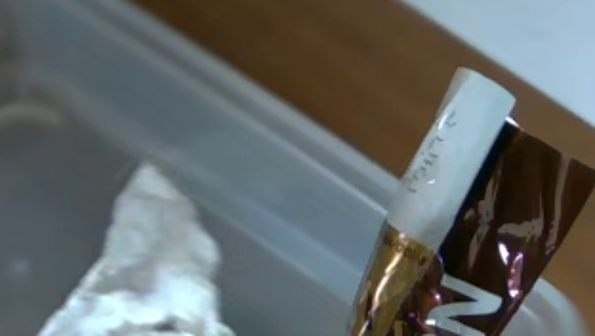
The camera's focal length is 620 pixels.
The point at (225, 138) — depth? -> Roughly 29 centimetres.
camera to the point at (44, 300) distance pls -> Maybe 31 centimetres.
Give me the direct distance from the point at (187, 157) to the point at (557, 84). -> I'd say 25 centimetres.
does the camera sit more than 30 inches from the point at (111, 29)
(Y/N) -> N
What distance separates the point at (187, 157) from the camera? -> Estimated at 34 centimetres.
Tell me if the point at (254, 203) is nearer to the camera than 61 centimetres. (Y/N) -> Y
